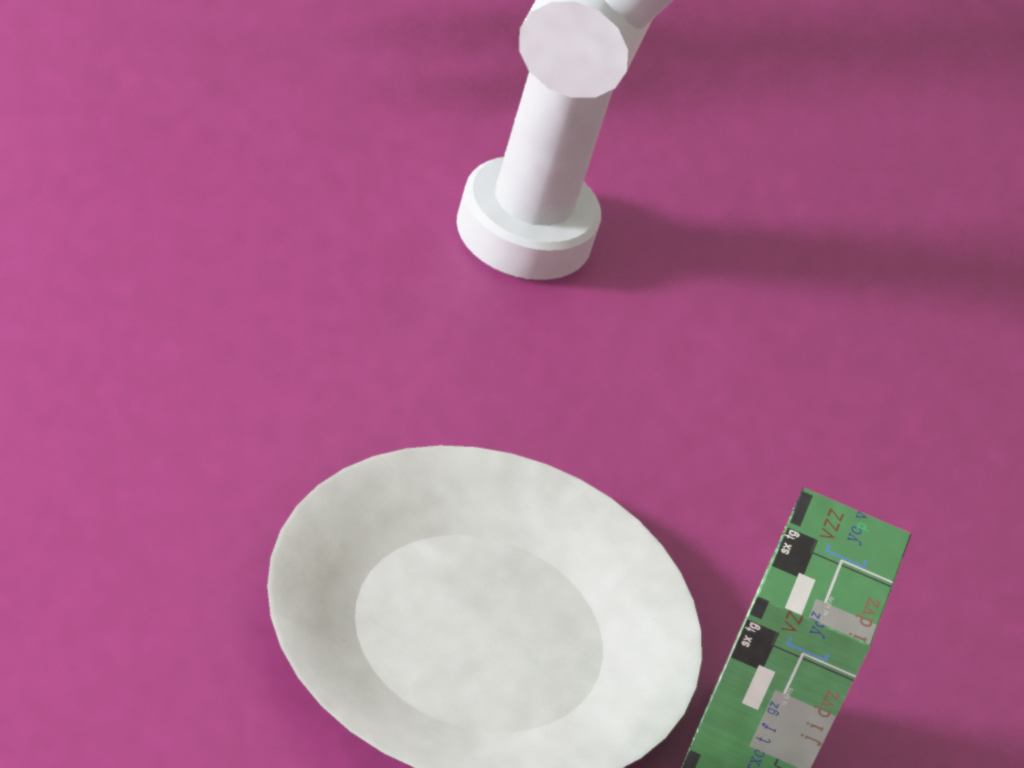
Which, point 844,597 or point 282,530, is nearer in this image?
point 844,597

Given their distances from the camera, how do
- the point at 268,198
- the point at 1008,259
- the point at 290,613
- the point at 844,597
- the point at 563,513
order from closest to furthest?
the point at 844,597 → the point at 290,613 → the point at 563,513 → the point at 268,198 → the point at 1008,259

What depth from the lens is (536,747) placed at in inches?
62.03

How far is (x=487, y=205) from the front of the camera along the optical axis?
6.101 feet

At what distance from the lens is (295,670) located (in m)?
1.555

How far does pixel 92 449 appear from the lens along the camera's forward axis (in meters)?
1.672

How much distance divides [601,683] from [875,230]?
0.509 metres

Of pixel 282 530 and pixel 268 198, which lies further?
pixel 268 198

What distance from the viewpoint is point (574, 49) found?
1741 millimetres

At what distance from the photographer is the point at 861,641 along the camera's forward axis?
1.459 m

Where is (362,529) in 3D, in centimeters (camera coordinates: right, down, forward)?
(-8.9, 8.7, 166.1)

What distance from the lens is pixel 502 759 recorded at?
1559mm

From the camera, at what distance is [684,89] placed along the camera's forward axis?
205.8 cm

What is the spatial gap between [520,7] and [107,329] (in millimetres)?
494

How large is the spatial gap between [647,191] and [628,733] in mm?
506

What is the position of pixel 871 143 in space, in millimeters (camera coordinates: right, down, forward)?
(267, -179, 2063)

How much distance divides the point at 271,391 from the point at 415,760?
307 mm
